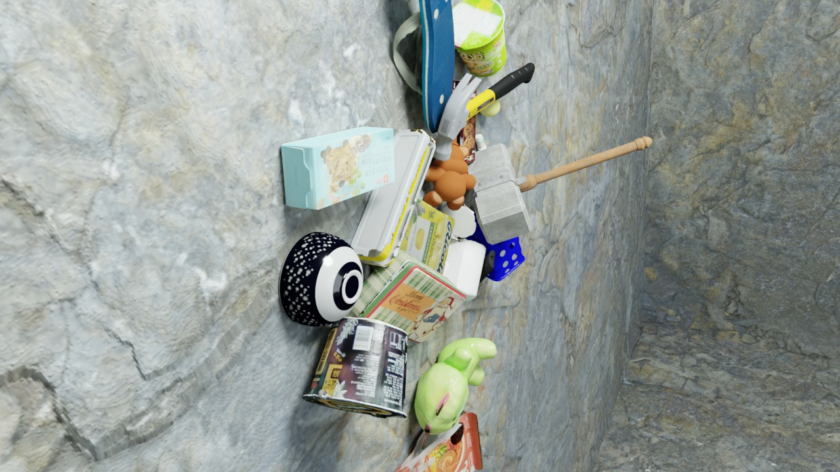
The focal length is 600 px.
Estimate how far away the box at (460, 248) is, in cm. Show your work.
Edge pixels: (464, 205), (466, 300)
Real span ≈ 16.7 cm
Apparent span = √((466 − 464)² + (300 − 205)²) = 95 px
Distance from the camera = focal length × real span ÷ apparent span = 600 × 16.7 ÷ 95 = 105.5 cm
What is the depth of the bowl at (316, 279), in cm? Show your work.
Edge pixels: (320, 231), (320, 326)
Real span ≈ 11.9 cm
Apparent span = 326 − 231 = 95 px
Distance from the camera = focal length × real span ÷ apparent span = 600 × 11.9 ÷ 95 = 75.2 cm
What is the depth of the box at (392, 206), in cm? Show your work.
Edge pixels: (421, 130), (367, 263)
Real span ≈ 20.6 cm
Apparent span = √((421 − 367)² + (263 − 130)²) = 144 px
Distance from the camera = focal length × real span ÷ apparent span = 600 × 20.6 ÷ 144 = 85.8 cm
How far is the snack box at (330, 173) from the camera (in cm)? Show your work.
Edge pixels: (283, 179), (394, 155)
Real span ≈ 14.3 cm
Apparent span = √((394 − 283)² + (179 − 155)²) = 114 px
Distance from the camera = focal length × real span ÷ apparent span = 600 × 14.3 ÷ 114 = 75.3 cm
